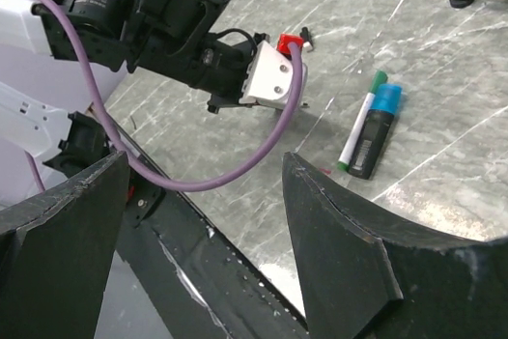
Teleop here, how wide is the marker located at (380, 117) so I can set the jaws (cm)?
Answer:
2.5 cm.
Actual length of the marker located at (380, 117), please. Report lengths in cm.
Answer:
10.4 cm.
I'd like the distance from the camera to the marker located at (380, 117). Report lengths in cm.
Answer:
39.1 cm.
